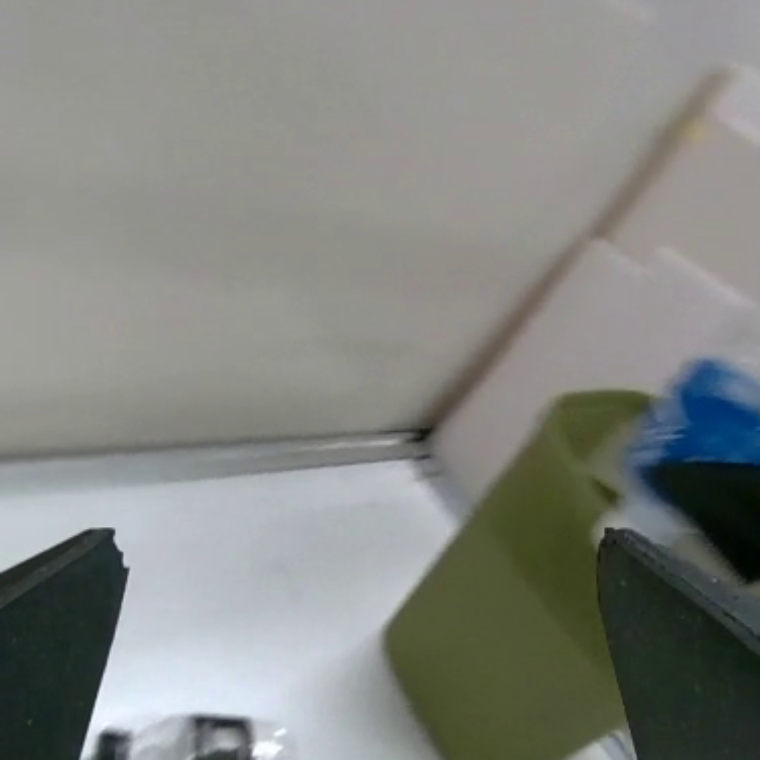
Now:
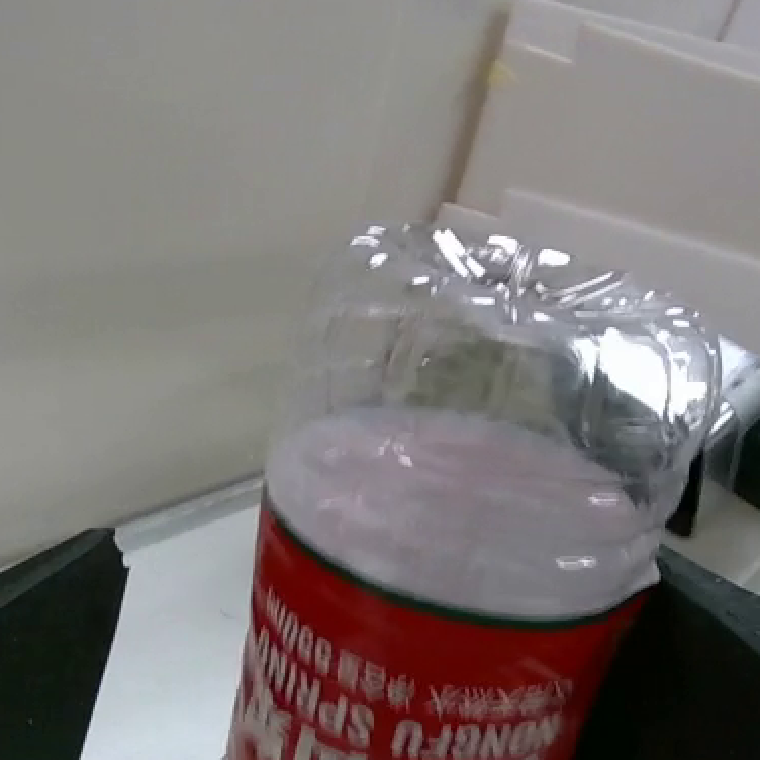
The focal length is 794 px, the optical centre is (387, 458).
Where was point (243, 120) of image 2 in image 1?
[456, 110]
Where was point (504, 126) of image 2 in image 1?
[679, 184]
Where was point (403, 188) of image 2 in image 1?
[564, 213]
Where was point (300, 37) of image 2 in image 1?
[537, 48]
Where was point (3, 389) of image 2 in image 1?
[151, 294]
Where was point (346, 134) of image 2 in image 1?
[538, 149]
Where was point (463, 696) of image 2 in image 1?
moved
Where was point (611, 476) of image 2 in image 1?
moved
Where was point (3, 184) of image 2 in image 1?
[228, 109]
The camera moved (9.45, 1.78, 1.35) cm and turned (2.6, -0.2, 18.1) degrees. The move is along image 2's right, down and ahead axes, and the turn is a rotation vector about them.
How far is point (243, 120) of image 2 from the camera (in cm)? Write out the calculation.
Same point in image 1: (456, 110)
Lens distortion: small
Corrected for the turn = (456, 110) rotated by (-2.6, 0.2, -18.1) degrees = (354, 147)
Parallax in x = 354 - 243 = 111 px
Pixels from centre = 354 - 387 = -33 px
Depth = (focal length · move right - pixels from centre · move ahead) / parallax = (794 · 9.45 - (-33) · 1.35) / 111 = (7503.3 - (-44.55)) / 111 = 7547.85 / 111 = 68.0 cm
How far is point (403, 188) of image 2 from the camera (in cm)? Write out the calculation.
Same point in image 1: (564, 213)
Lens distortion: small
Corrected for the turn = (564, 213) rotated by (-2.6, 0.2, -18.1) degrees = (486, 209)
Parallax in x = 486 - 403 = 83 px
Pixels from centre = 486 - 387 = 99 px
Depth = (focal length · move right - pixels from centre · move ahead) / parallax = (794 · 9.45 - 99 · 1.35) / 83 = (7503.3 - 133.65) / 83 = 7369.65 / 83 = 88.8 cm
